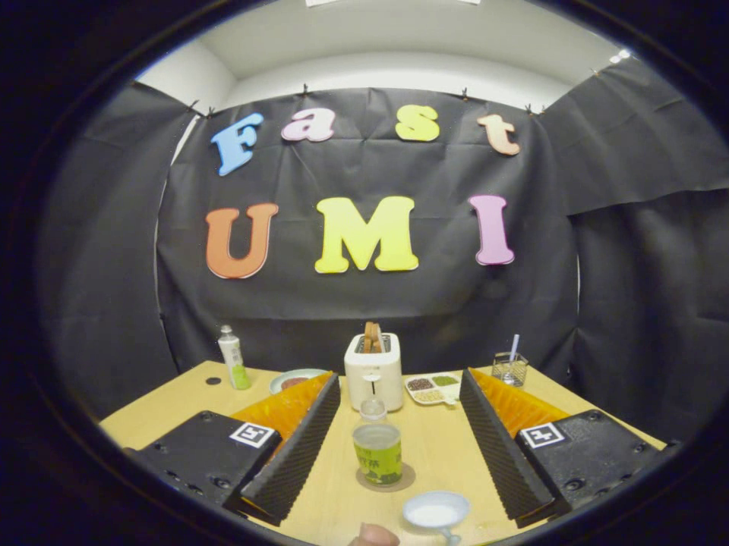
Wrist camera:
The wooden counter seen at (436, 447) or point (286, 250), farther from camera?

Point (286, 250), by depth.

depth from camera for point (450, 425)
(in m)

It's roughly 0.381 m from the lens.

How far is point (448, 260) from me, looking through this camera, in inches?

Approximately 30.5 in.

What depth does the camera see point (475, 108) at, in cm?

Roughly 81.0 cm.

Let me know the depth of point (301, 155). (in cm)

Close to 81.7 cm.

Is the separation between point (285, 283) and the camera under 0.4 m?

No.

